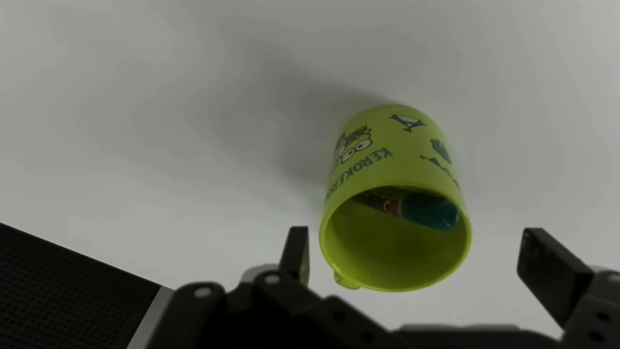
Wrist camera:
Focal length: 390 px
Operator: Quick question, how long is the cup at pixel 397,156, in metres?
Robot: 0.121 metres
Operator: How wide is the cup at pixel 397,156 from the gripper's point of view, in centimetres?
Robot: 7.5 centimetres
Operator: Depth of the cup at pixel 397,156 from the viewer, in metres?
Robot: 0.213 metres
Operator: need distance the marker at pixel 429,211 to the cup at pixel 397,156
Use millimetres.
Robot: 36 millimetres
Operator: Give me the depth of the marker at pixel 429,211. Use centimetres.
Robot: 19.8 centimetres
